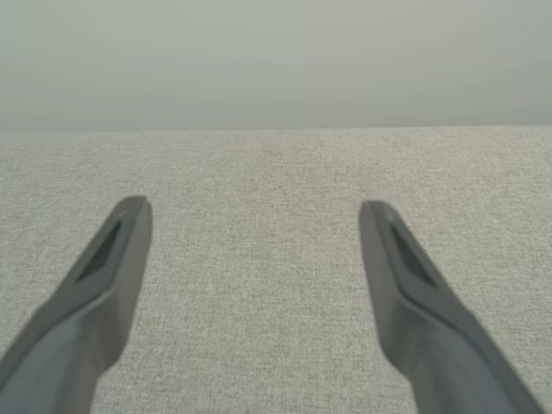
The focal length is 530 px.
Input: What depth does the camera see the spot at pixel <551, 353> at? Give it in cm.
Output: Estimated at 28.3 centimeters.
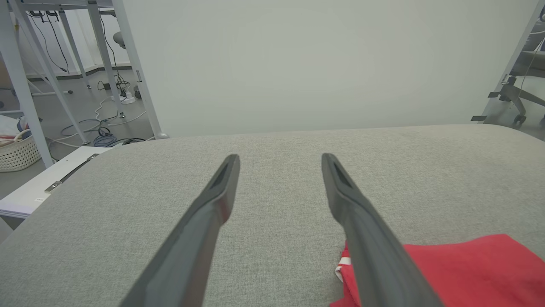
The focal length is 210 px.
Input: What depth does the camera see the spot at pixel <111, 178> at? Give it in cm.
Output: Estimated at 34.6 centimeters.
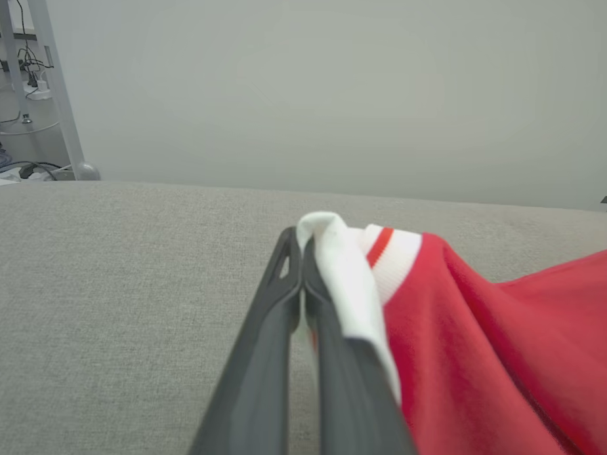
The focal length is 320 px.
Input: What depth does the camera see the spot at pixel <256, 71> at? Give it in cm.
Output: Estimated at 51.2 centimeters.
